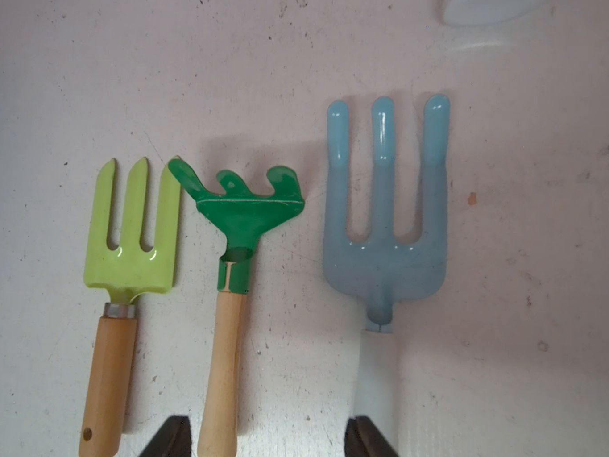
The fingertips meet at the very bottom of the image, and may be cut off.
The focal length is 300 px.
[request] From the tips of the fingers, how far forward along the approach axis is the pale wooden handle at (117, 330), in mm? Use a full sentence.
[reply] Only counting the approach direction, the pale wooden handle at (117, 330) is forward of the fingertip plane by 89mm.
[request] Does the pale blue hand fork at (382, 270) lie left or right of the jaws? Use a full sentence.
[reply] Aligning the TCP with the pale blue hand fork at (382, 270) requires a shift to the right.
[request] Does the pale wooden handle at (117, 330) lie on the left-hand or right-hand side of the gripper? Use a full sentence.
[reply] The pale wooden handle at (117, 330) lies to the gripper's left.
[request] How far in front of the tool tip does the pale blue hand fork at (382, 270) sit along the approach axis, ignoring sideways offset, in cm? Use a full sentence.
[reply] Moving straight along its axis, the tool tip reaches the level of the pale blue hand fork at (382, 270) after 8.2cm.
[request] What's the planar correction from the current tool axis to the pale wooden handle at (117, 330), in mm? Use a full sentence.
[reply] To line the gripper up with the pale wooden handle at (117, 330) in its own frame, it should move 102mm to the left and 32mm down.
